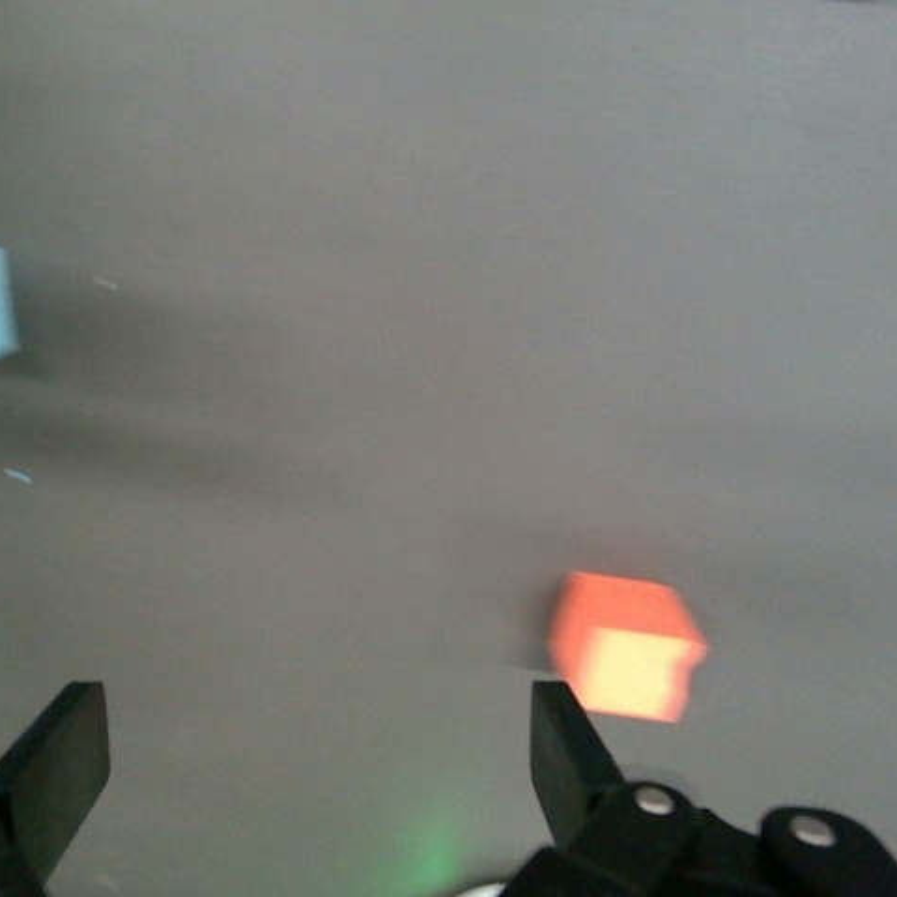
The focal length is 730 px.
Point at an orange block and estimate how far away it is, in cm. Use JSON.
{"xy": [628, 643], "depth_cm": 43.2}
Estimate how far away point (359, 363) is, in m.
0.44
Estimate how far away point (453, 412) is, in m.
0.44
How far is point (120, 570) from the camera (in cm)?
50.6
